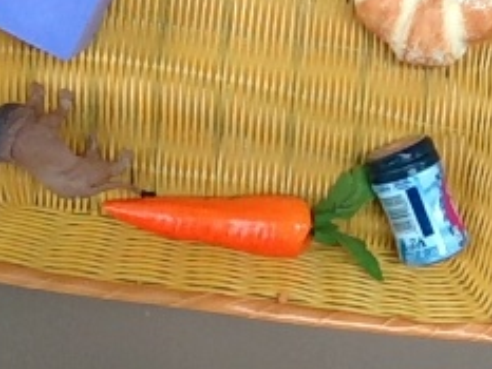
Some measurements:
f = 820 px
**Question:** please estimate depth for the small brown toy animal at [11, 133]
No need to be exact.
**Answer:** Roughly 51 centimetres

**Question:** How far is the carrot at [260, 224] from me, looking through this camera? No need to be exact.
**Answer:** Roughly 55 centimetres

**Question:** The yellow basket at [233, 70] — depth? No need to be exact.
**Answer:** Roughly 56 centimetres

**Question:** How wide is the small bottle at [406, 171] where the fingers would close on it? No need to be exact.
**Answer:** Roughly 4 centimetres

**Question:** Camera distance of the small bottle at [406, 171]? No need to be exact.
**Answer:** Roughly 53 centimetres

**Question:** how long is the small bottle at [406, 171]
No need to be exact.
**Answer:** Roughly 8 centimetres

